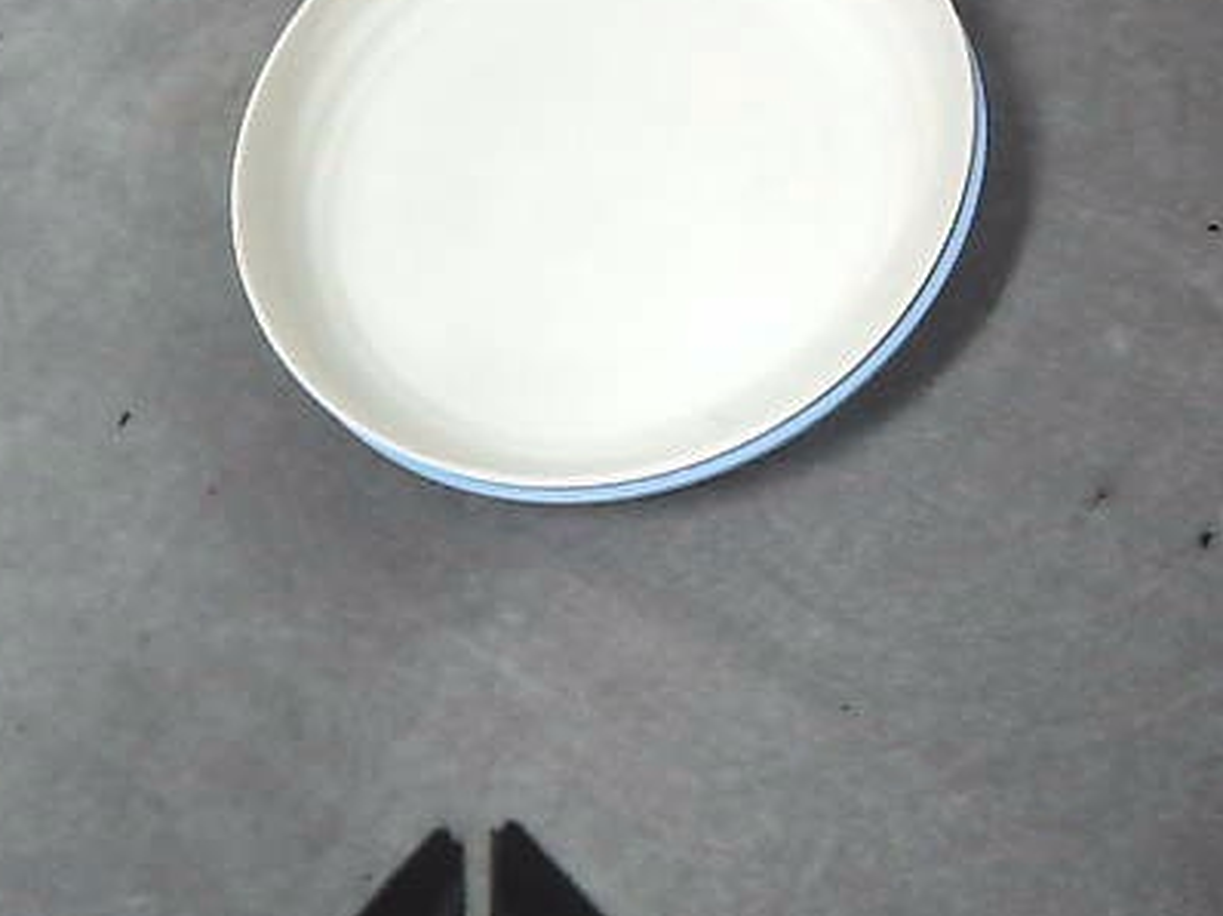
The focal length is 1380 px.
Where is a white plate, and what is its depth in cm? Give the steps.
Pixel: (606, 155)
Edges: (263, 329), (954, 6)
Size in the image = √((954 − 263)² + (329 − 6)²) = 763 px
Actual size ≈ 20.2 cm
Distance = focal length × actual size / size in the image = 1380 × 20.2 / 763 = 36.5 cm
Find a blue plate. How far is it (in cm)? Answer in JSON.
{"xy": [951, 247], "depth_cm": 33.9}
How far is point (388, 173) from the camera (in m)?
0.422
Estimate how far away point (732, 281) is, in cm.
37.6
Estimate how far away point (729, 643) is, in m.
0.347
